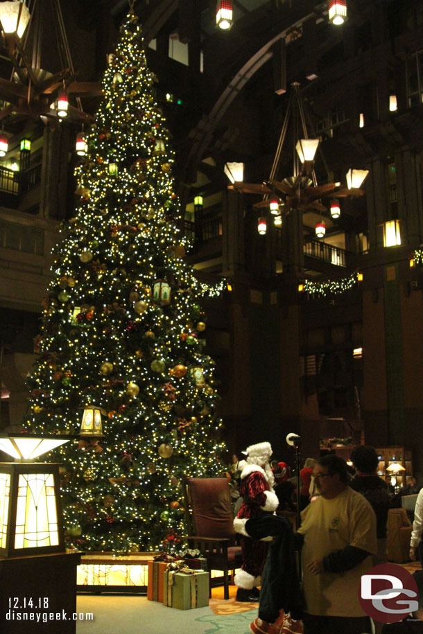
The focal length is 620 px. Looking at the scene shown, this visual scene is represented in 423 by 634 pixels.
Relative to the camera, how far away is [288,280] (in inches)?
649

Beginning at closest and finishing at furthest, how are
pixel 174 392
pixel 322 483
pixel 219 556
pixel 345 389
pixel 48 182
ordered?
pixel 322 483 < pixel 219 556 < pixel 174 392 < pixel 48 182 < pixel 345 389

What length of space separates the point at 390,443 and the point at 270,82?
10.2m

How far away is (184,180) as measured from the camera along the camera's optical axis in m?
15.1

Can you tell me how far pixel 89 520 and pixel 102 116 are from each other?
4886 mm

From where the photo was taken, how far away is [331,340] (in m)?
15.4

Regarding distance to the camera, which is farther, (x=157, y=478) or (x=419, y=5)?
(x=419, y=5)

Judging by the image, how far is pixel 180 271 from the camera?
24.7 ft

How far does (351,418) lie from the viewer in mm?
17469

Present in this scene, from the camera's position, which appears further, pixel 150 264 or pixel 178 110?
pixel 178 110

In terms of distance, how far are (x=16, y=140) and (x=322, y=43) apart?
8.20 meters

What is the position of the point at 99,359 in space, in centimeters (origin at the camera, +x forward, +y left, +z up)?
(689, 125, -48)

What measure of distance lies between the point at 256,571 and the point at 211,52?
554 inches

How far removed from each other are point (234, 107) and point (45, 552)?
49.9 feet

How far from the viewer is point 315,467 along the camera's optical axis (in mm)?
2668

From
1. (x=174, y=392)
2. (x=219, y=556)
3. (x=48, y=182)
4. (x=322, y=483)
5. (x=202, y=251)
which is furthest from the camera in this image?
(x=202, y=251)

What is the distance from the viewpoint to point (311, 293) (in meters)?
15.9

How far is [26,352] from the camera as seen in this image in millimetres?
12711

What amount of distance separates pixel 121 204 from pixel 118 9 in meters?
7.87

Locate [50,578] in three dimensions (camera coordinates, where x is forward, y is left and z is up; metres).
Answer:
(3.05, 0.79, -1.30)

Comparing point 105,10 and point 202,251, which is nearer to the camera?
point 105,10

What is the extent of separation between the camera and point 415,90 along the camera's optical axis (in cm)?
1434

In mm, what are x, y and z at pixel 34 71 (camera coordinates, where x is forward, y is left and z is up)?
(7270, 2089, 2894)
